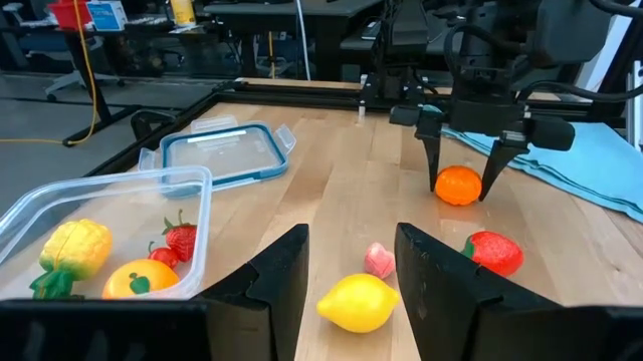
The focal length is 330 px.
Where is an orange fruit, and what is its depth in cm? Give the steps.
Location: (458, 185)
Endpoints: (436, 185), (480, 185)
Size in the image = 480 − 436 = 44 px
Actual size ≈ 4.8 cm
Distance = focal length × actual size / size in the image = 330 × 4.8 / 44 = 36.0 cm
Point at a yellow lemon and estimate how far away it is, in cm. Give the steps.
Location: (360, 301)
Endpoints: (334, 287), (386, 319)
Size in the image = √((386 − 334)² + (319 − 287)²) = 61 px
Actual size ≈ 4.5 cm
Distance = focal length × actual size / size in the image = 330 × 4.5 / 61 = 24.3 cm
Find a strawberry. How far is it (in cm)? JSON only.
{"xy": [492, 250], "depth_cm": 27.5}
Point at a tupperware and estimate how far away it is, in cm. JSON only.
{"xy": [70, 197], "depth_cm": 32.0}
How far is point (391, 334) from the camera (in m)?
0.254
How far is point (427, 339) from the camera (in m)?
0.080
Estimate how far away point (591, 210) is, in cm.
37.8
